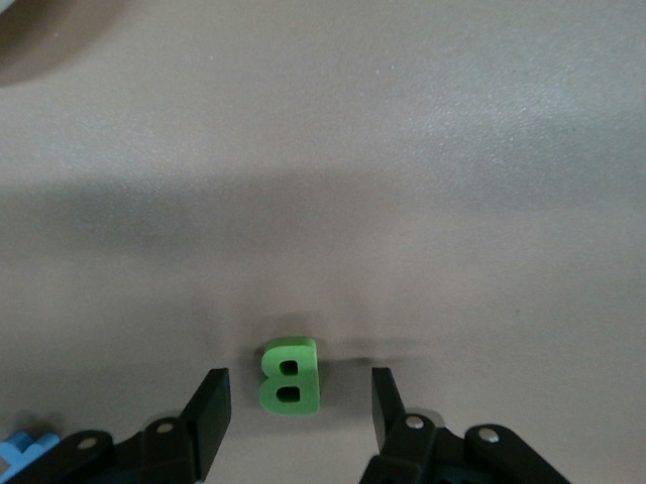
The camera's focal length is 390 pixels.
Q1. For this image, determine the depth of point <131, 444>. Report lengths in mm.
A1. I'd say 112 millimeters.

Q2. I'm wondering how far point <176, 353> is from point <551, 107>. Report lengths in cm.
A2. Estimated: 17.7 centimeters.

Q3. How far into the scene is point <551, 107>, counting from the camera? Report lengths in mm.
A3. That's 140 millimeters.

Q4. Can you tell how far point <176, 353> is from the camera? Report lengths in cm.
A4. Close to 16.6 centimeters.

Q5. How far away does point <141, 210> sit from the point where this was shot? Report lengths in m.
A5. Around 0.155 meters.

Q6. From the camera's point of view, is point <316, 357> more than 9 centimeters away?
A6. yes

